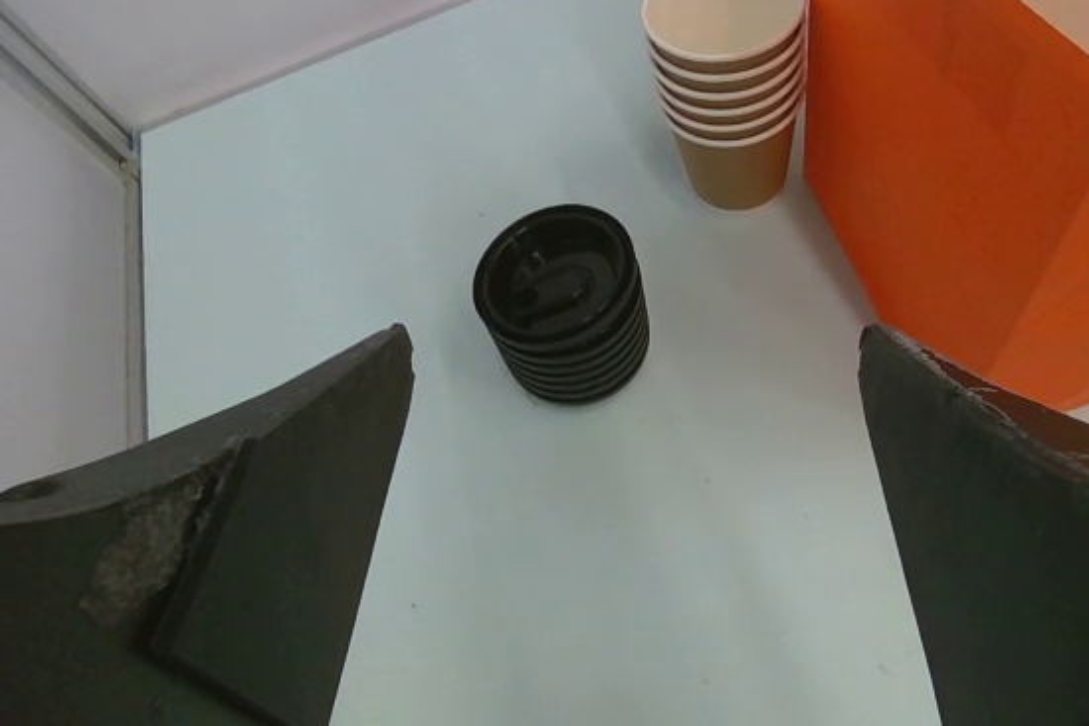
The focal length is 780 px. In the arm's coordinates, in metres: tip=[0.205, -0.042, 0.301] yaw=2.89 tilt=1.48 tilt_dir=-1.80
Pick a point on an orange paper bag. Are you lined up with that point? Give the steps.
Orange paper bag: at (1036, 107)
Spot straight below the gripper: (735, 611)
Offset right in the picture ≈ 0.117 m
Offset up in the picture ≈ 0.103 m
Picture right, in the arm's axes = (cos(yaw), sin(yaw)) = (cos(2.89), sin(2.89)) = (-0.969, 0.249)
Picture up, in the arm's axes = (-sin(yaw), cos(yaw)) = (-0.249, -0.969)
Move = offset right × picture right + offset up × picture up = 0.117 × (-0.969, 0.249) + 0.103 × (-0.249, -0.969) = (-0.139, -0.071) m
Target = tip + move = (0.205, -0.042) + (-0.139, -0.071) = (0.066, -0.113) m
Length of the move = √((-0.139)² + (-0.071)²) = 0.156 m
Lined up (within 0.02 m)? 0.156 ≥ 0.02, so no
